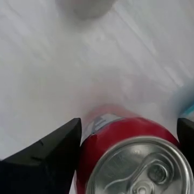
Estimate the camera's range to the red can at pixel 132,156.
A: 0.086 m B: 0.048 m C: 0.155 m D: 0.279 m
A
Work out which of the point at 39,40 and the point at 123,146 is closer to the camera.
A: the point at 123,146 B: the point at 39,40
A
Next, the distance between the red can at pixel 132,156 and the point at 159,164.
0.015 m
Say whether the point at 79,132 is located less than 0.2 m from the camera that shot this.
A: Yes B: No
A
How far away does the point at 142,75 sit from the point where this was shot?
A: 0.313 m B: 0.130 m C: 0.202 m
C
